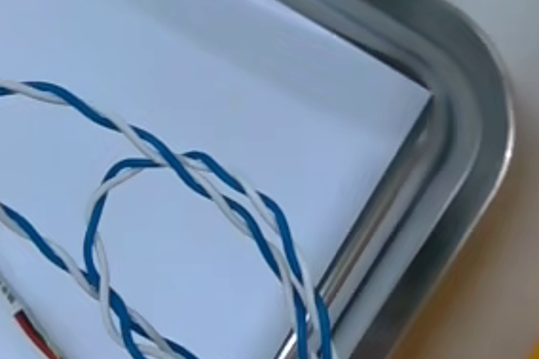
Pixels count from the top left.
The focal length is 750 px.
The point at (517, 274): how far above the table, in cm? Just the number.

0.0

